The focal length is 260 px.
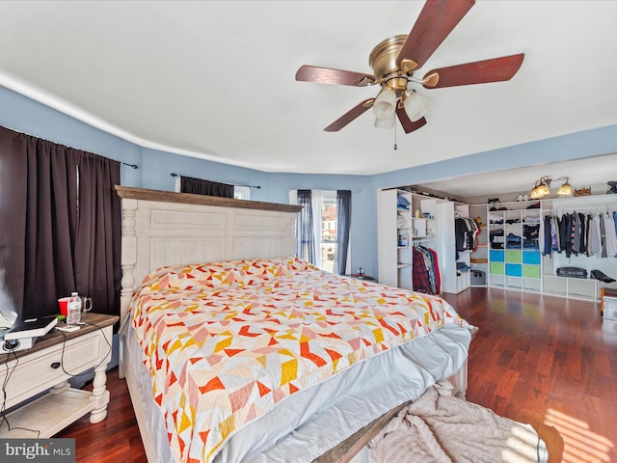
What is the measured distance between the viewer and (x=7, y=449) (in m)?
1.36

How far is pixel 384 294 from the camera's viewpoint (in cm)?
205

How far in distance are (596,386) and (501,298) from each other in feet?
9.90

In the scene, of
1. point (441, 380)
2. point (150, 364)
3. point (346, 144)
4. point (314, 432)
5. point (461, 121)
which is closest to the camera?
point (314, 432)

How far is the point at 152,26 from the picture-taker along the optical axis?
3.98 feet

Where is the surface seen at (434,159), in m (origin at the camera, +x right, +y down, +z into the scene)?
(1.67, -0.95, 3.45)

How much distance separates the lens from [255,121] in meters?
2.24

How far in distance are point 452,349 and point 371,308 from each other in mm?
630

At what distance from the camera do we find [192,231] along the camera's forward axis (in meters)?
2.79

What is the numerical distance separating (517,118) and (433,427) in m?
2.43

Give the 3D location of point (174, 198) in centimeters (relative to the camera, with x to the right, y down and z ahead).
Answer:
(-138, -34, 267)

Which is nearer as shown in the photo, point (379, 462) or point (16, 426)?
point (379, 462)

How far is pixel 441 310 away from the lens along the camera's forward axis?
1915 millimetres

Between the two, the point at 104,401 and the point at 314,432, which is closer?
the point at 314,432

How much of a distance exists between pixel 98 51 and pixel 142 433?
2165 mm

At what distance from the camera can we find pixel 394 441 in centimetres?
126

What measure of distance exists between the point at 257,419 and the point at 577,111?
3.07 m

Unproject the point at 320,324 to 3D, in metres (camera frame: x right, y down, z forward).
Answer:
(0.07, 0.51, 1.43)

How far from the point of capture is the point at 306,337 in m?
1.26

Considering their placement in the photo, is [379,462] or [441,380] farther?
[441,380]

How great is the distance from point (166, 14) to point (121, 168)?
1.94 metres

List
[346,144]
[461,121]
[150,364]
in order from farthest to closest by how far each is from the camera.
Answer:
1. [346,144]
2. [461,121]
3. [150,364]

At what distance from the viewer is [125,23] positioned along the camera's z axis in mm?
1197
